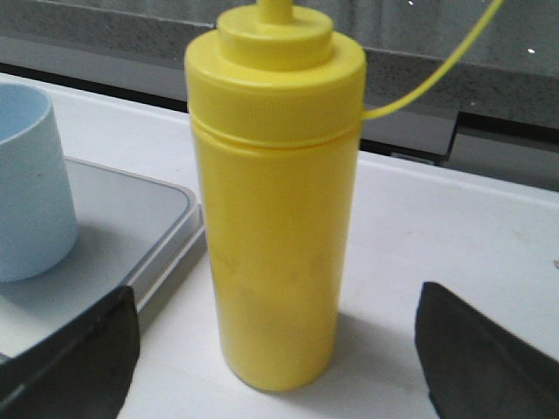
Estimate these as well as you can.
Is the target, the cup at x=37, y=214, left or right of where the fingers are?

left

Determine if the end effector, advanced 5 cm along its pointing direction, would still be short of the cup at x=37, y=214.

yep

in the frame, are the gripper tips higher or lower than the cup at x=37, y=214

lower

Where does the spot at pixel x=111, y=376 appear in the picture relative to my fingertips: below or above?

below

